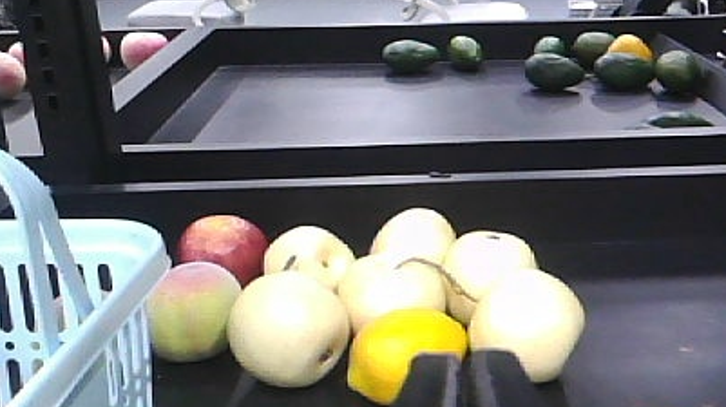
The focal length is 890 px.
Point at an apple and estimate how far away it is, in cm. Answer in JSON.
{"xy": [286, 321], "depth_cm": 62.4}
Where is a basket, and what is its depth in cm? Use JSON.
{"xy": [17, 366], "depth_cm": 58.7}
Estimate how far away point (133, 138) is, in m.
1.14
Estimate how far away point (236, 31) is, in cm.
161.0
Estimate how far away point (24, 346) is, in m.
0.57
